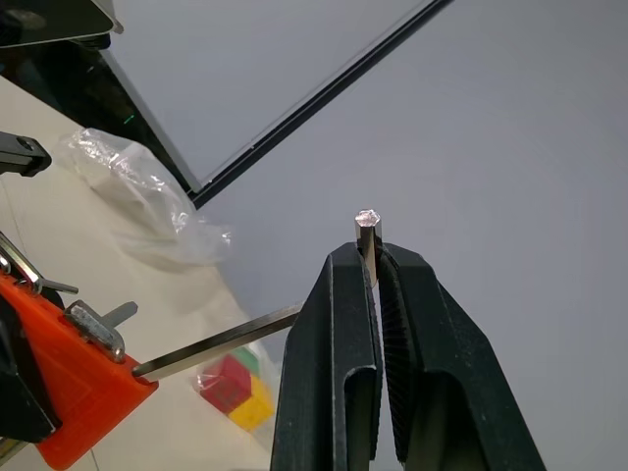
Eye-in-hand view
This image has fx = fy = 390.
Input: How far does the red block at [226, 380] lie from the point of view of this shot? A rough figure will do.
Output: 38cm.
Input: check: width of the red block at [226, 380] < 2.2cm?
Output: No.
